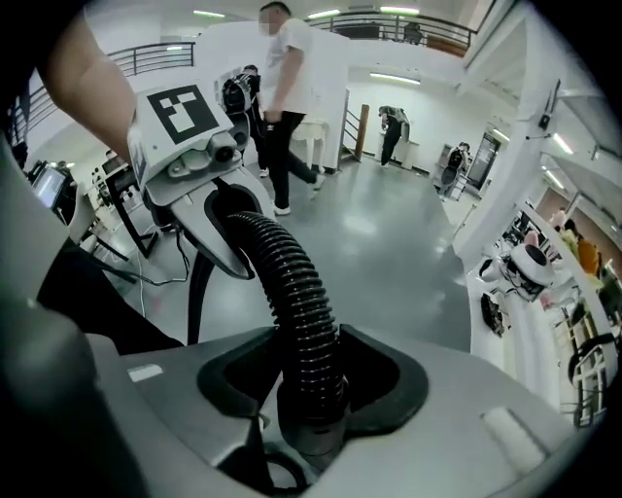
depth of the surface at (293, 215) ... 133.6 cm
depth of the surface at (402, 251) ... 106.1 cm
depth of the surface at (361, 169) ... 253.8 cm
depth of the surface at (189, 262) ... 90.6 cm
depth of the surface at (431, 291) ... 80.6 cm
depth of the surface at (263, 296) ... 78.7 cm
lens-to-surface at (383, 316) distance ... 71.2 cm
